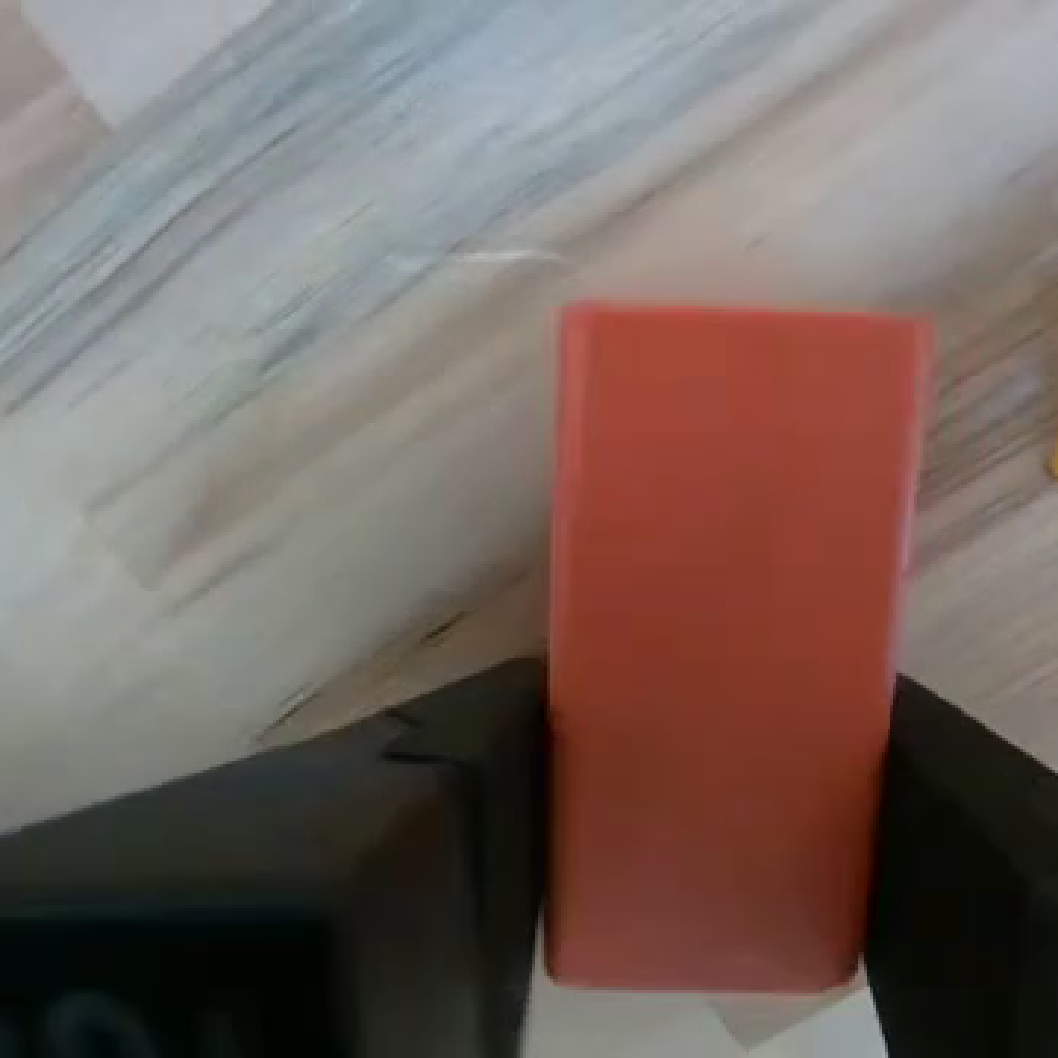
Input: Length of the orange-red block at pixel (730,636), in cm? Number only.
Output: 6.4
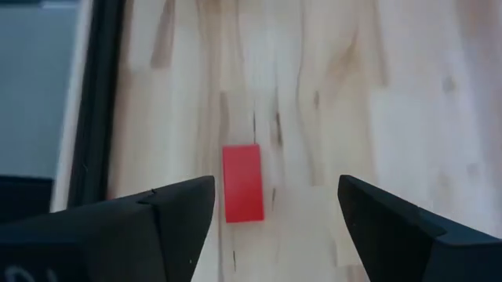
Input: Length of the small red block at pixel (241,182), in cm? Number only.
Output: 5.8
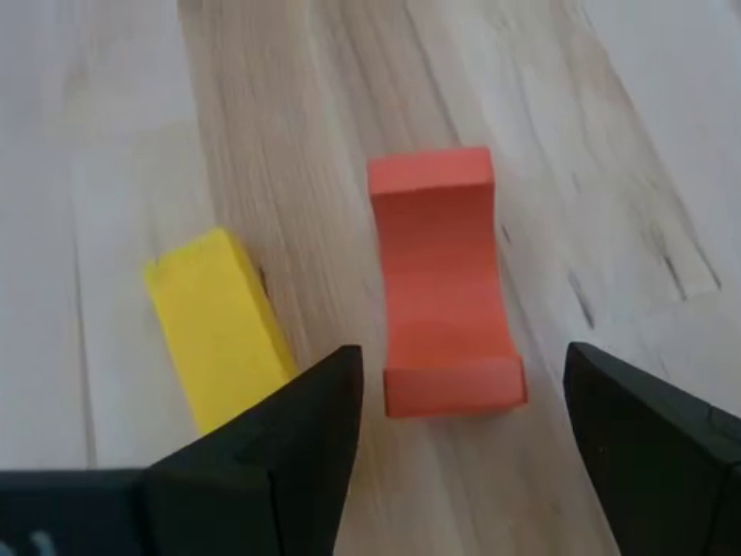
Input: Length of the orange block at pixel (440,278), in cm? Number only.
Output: 6.3
